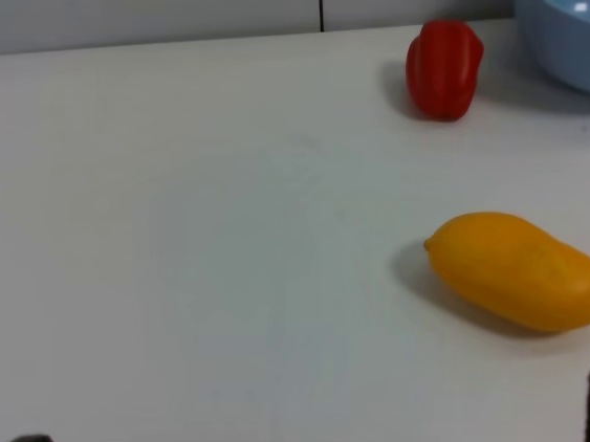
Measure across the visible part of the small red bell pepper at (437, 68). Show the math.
Physical span ≈ 6.5 cm
Edge pixels: (405, 61), (477, 77)
Span in pixels = √((477 − 405)² + (77 − 61)²) = 74 px
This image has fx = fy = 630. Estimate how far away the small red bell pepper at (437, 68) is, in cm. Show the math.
Distance = focal length × physical span ÷ span in pixels = 630 × 6.5 ÷ 74 = 55.3 cm
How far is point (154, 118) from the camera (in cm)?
56.4
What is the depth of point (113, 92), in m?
0.59
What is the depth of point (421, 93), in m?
0.55
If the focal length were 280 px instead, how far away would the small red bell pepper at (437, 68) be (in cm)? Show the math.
Distance = focal length × physical span ÷ span in pixels = 280 × 6.5 ÷ 74 = 24.6 cm
